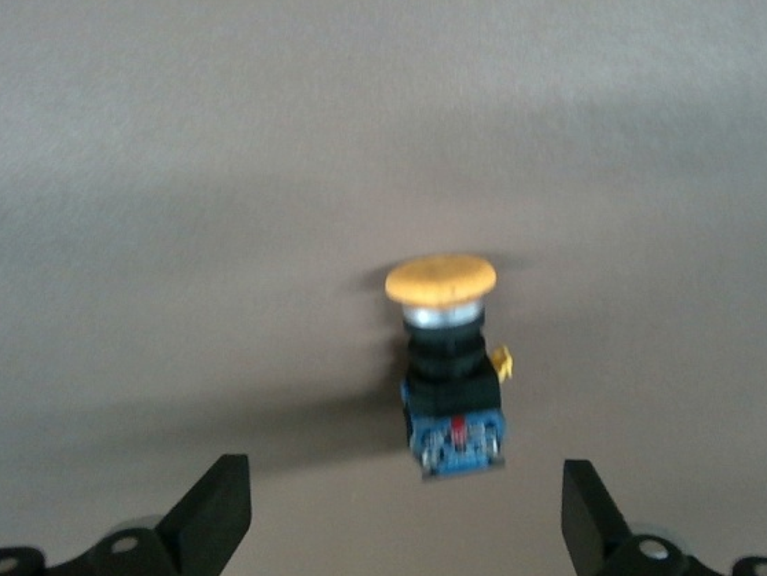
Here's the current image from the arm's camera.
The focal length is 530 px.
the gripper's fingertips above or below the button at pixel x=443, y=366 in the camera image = below
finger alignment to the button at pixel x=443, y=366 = right by 11mm / up by 33mm
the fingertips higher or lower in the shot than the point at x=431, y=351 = lower
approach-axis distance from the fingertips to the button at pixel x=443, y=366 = 24mm
